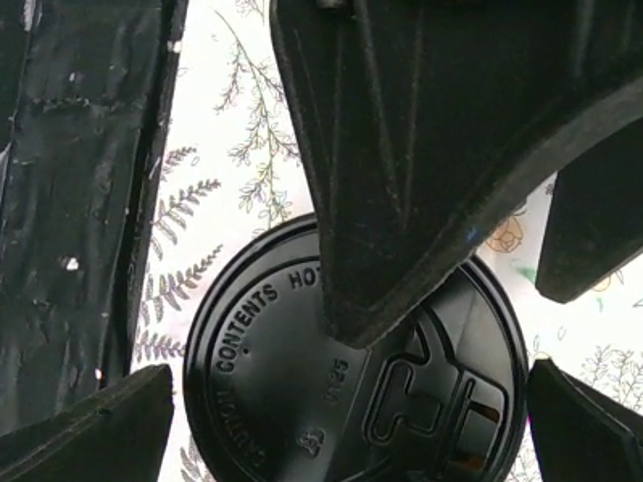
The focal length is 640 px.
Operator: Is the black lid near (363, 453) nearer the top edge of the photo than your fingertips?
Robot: No.
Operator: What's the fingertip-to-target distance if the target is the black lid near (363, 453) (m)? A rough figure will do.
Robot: Estimated at 0.02 metres.
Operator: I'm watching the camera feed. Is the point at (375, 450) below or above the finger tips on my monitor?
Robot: The point at (375, 450) appears below the finger tips in the photo.
